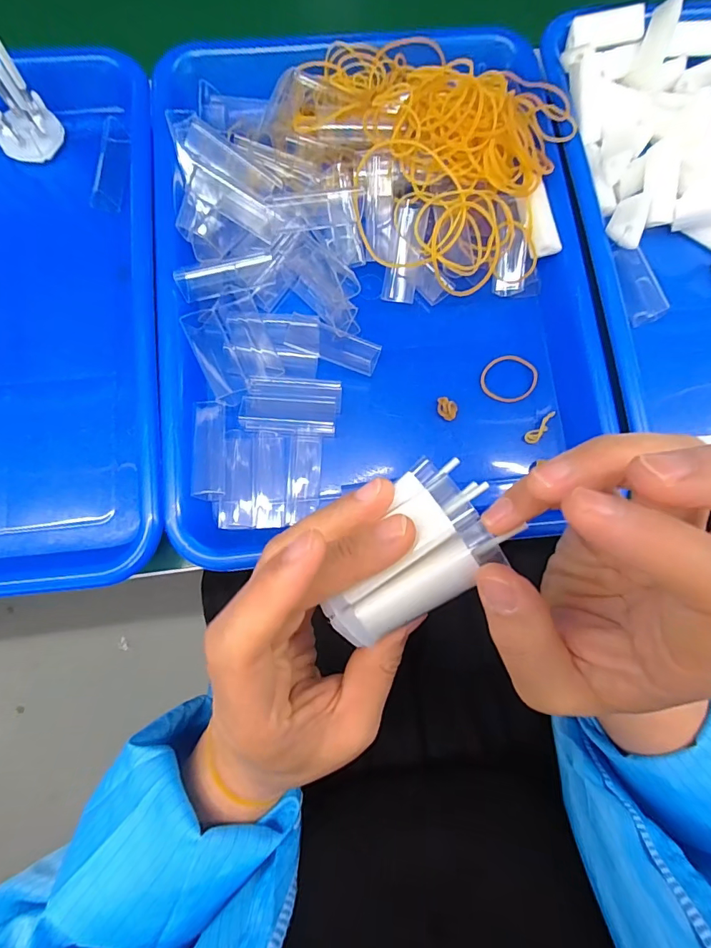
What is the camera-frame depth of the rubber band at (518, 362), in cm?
27.5
